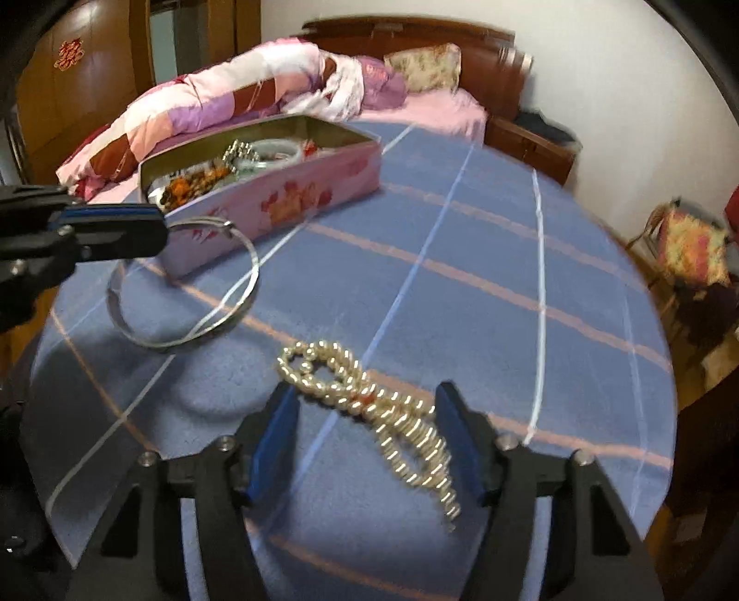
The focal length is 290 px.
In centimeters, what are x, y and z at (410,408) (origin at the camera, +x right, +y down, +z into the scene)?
(2.2, 4.0, 11.8)

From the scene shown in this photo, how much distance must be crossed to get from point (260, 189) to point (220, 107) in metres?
0.853

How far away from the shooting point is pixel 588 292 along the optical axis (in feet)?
0.563

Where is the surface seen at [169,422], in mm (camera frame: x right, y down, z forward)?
(-92, 52, 108)

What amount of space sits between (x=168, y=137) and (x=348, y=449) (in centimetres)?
101.8

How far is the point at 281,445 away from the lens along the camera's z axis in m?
0.089

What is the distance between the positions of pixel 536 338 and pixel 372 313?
10.0cm

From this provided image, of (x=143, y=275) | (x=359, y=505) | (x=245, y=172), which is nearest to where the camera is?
(x=359, y=505)

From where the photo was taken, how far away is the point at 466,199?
0.233m

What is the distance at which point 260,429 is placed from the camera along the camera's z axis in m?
0.082

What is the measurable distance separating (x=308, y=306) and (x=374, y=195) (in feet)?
0.429

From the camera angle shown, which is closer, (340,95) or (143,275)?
(143,275)

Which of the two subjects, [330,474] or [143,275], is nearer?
[330,474]

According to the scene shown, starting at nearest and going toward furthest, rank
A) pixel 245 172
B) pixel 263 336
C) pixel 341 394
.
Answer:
pixel 341 394 → pixel 263 336 → pixel 245 172

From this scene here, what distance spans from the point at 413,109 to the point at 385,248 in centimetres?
121.8

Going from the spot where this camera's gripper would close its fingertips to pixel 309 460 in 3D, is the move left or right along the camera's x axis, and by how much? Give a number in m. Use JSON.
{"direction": "left", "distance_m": 0.022}

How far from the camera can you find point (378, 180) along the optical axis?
22.9 centimetres

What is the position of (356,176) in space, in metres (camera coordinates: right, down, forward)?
(-0.003, -0.113, 0.211)

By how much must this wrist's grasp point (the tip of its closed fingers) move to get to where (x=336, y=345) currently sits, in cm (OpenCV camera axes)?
(-1.3, -2.2, 0.8)

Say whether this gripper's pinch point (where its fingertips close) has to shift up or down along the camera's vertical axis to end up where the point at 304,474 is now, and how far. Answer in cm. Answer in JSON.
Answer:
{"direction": "down", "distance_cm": 2.9}

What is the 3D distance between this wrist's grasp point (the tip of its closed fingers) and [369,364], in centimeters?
1.5

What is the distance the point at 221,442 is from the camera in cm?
7.2

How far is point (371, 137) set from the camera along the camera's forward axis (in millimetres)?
210

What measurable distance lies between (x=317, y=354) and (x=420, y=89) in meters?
1.639

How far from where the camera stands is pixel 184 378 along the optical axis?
12.3cm

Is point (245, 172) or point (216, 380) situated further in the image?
point (245, 172)

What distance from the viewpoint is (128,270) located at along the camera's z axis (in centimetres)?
16.3
